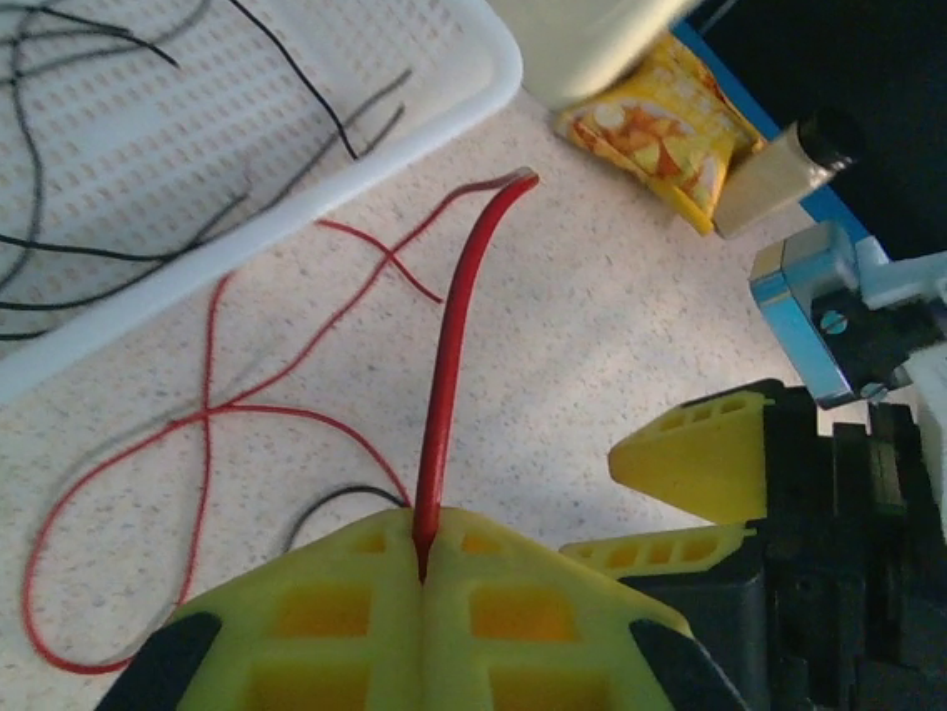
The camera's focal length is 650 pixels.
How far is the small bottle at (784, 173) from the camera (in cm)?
43.7
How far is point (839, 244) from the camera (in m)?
0.163
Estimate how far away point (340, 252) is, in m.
0.386
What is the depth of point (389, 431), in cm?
35.8
